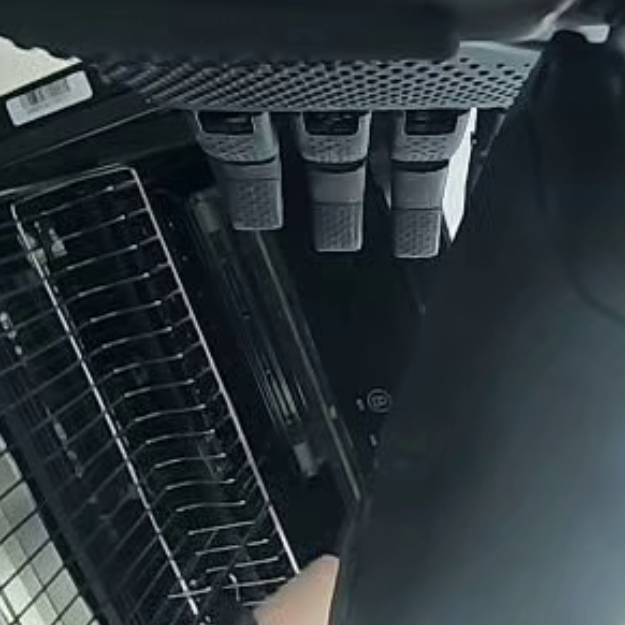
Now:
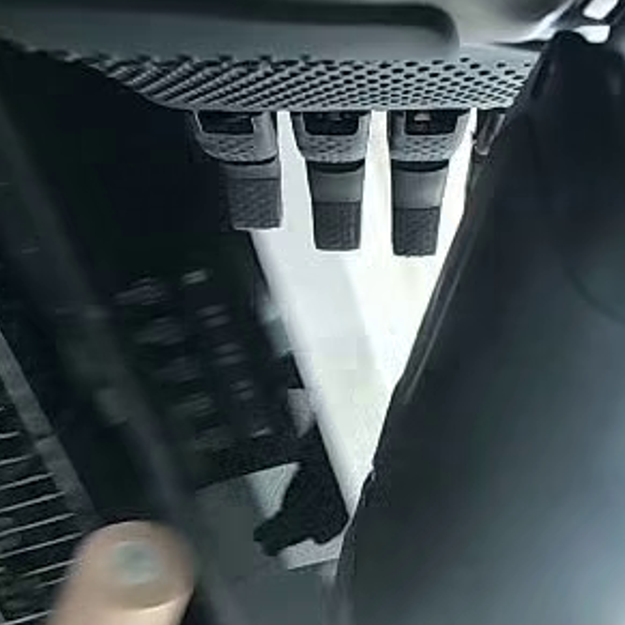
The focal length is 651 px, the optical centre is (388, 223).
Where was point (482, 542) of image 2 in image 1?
on the gripper
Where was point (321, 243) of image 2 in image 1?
on the gripper
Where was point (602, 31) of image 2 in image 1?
on the gripper
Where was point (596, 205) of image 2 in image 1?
on the gripper
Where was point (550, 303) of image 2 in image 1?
on the gripper
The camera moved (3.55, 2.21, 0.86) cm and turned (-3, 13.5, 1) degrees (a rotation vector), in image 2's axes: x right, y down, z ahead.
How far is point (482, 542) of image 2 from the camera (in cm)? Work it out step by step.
Same point in image 1: it moves with the camera, so can't triangulate
Depth ≈ 7.4 cm
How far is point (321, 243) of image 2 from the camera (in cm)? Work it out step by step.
Same point in image 1: it moves with the camera, so can't triangulate
Depth ≈ 20.5 cm
